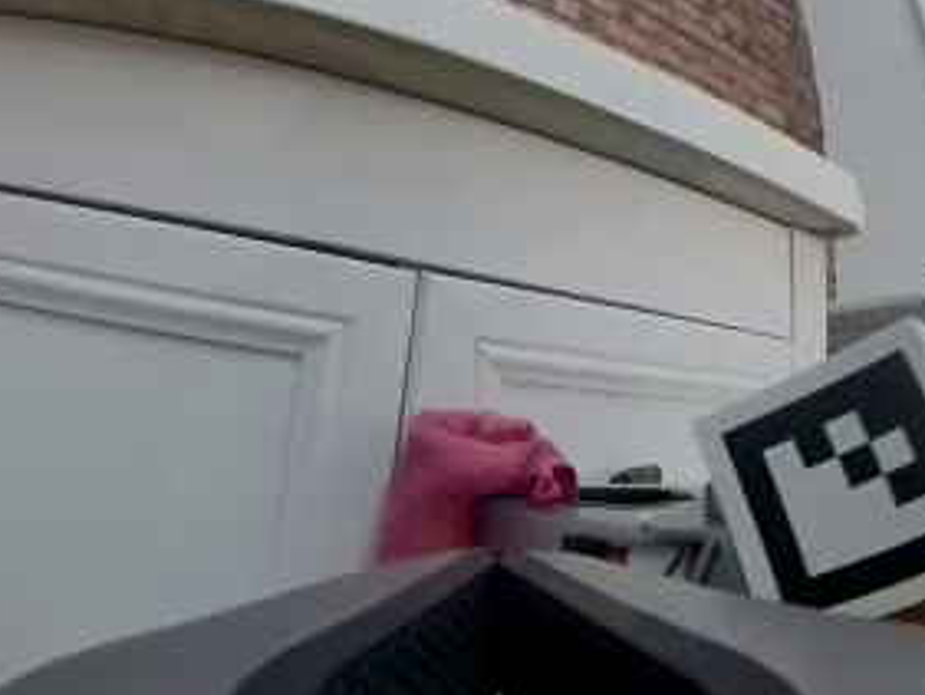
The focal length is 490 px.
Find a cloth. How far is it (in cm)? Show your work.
Location: (462, 459)
Edge pixels: (390, 489), (562, 456)
Apparent size = sqrt((562 - 390)**2 + (489 - 456)**2) = 175 px
Actual size ~ 8.0 cm
Depth = focal length * actual size / apparent size = 490 * 8.0 / 175 = 22.4 cm
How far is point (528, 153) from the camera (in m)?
0.291
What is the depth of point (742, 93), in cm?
112.8
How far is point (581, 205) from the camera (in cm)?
30.0
